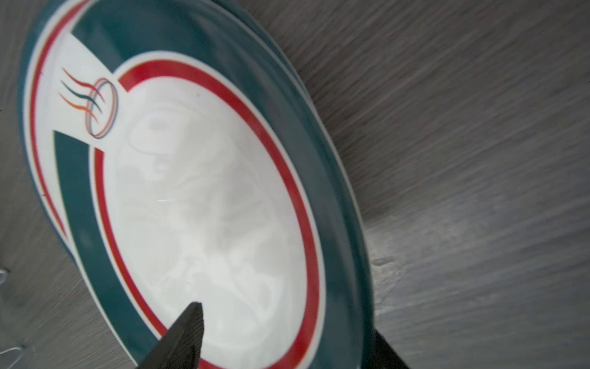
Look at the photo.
Query: Between pixel 526,188 and pixel 50,155, which is further from where the shot was taken?
Result: pixel 50,155
Query: Depth-wise, which is further back, pixel 119,40 or pixel 99,124?
Result: pixel 99,124
Query: Straight-line distance, pixel 119,40 to pixel 50,155? Report lengths in m. Number only.
Result: 0.094
Query: Between pixel 466,7 and the teal-rimmed plate at 201,195, how far is it? Report lengths in m. Number only.
Result: 0.131
Query: How far off is the teal-rimmed plate at 201,195 from whoever took this picture? Report lengths in m. Number only.
Result: 0.119
Query: How distant is pixel 142,139 from pixel 526,188? Report lengths in m. Number only.
Result: 0.175
